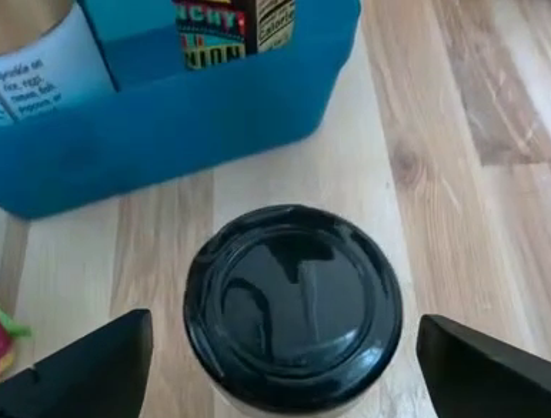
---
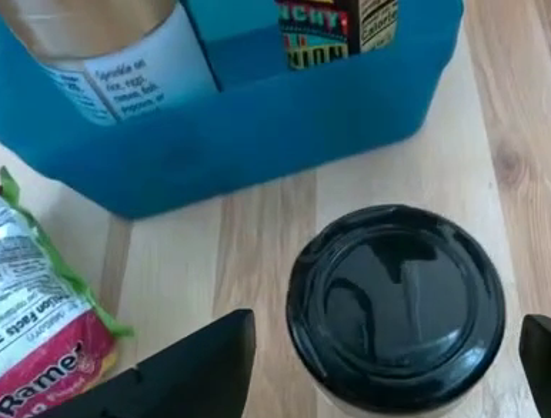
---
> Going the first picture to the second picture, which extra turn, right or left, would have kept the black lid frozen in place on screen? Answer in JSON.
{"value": "right"}
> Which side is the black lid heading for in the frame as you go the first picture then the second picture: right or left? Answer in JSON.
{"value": "right"}
